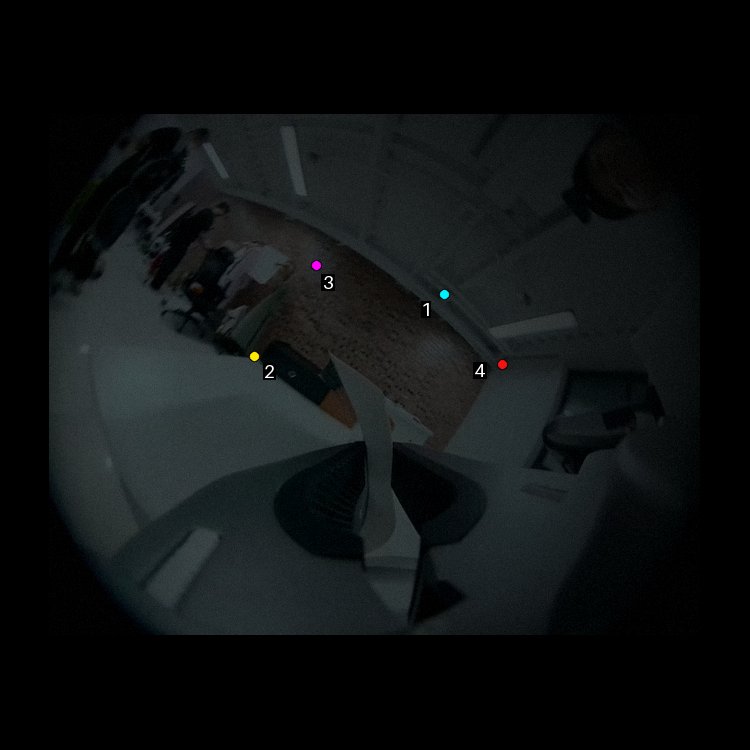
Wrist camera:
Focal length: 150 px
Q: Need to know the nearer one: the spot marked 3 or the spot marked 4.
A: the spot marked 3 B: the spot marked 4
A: A
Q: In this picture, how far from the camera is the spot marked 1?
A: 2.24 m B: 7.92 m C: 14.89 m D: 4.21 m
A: A
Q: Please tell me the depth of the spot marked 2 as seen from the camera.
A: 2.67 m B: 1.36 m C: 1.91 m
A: C
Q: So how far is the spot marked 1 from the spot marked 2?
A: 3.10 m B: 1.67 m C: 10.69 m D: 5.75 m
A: A
